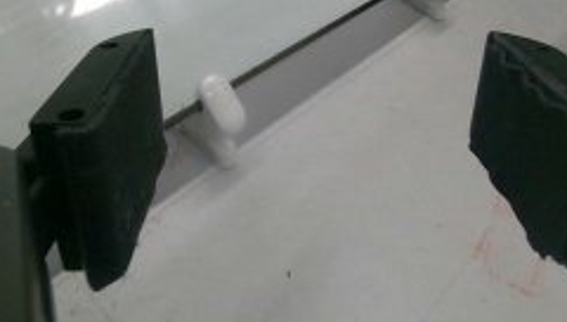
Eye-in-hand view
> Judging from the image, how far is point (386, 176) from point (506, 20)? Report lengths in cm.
Just about 16.6 centimeters.
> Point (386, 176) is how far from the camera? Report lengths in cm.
Depth: 22.1 centimeters.
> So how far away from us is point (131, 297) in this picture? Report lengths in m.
It's 0.171 meters away.
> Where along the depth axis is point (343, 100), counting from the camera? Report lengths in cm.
Looks like 24.4 centimeters.
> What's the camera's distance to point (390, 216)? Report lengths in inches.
The camera is 8.2 inches from point (390, 216).
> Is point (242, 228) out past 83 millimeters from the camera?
Yep
